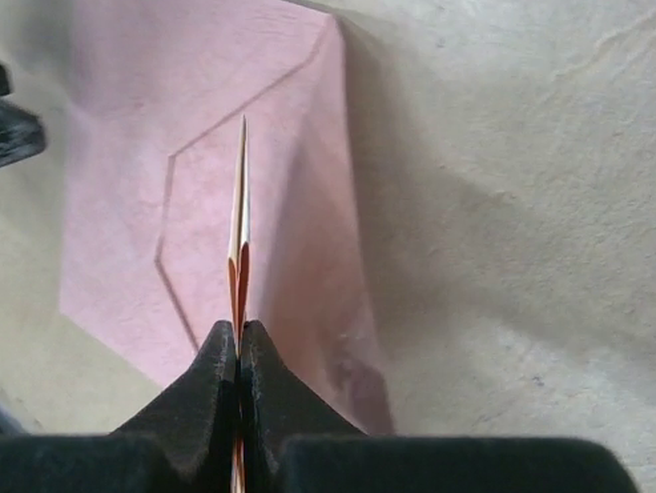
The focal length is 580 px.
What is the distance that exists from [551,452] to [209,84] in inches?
6.86

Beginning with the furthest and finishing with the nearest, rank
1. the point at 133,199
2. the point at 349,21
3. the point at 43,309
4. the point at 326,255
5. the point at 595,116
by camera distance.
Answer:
the point at 43,309 > the point at 133,199 > the point at 326,255 > the point at 349,21 > the point at 595,116

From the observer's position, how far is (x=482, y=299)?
0.541ft

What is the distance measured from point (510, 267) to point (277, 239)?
73 millimetres

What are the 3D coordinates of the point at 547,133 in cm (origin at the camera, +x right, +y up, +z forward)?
(5.1, 2.6, 14.5)

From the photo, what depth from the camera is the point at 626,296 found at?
14.7 centimetres

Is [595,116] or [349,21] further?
[349,21]

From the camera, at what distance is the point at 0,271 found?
0.963 ft

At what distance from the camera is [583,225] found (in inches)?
5.80

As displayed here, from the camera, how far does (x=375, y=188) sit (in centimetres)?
17.0

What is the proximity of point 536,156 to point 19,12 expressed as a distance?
0.680 ft

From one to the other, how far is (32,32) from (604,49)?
0.677 ft

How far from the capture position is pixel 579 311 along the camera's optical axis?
0.153 meters

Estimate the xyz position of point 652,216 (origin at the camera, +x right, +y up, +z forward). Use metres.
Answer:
(0.071, 0.006, 0.140)

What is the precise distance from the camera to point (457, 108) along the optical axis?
0.153 metres

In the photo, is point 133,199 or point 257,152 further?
point 133,199

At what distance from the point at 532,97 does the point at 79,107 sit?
169mm

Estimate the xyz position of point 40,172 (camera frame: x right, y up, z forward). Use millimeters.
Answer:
(-131, 34, 248)

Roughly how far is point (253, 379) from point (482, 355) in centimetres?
8.7

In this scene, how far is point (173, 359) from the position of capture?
23.9 cm

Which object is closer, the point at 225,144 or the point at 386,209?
the point at 386,209

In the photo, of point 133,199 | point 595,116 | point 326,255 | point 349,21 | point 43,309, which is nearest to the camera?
point 595,116

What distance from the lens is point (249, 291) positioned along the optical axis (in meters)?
0.205
